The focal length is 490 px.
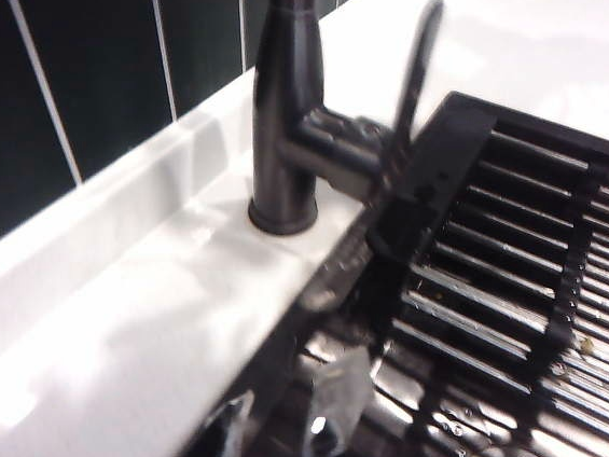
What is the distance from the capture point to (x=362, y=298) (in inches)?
12.06

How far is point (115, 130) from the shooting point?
27.1 centimetres

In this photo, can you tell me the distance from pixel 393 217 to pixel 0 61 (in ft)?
0.771

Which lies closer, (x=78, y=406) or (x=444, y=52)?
(x=78, y=406)

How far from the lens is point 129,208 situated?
0.290m

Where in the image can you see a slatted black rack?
[537,291]

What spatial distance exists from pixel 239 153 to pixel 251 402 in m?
0.198

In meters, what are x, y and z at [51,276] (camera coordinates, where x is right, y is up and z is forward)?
(-0.130, -0.025, 0.258)

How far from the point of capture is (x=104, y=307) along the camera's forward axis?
275mm

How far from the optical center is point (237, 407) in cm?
23.8

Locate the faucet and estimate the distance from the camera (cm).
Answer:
(282, 109), 26.2 cm

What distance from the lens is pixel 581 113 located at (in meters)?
0.463

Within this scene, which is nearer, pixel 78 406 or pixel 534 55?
pixel 78 406

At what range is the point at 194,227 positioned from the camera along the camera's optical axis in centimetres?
32.0

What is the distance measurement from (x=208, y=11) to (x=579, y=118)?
35.6 cm

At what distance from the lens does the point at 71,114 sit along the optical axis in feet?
0.791

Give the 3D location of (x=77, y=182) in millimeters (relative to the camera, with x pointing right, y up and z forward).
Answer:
(-119, 24, 262)

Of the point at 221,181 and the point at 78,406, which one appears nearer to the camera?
the point at 78,406

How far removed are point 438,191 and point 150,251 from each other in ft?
0.671
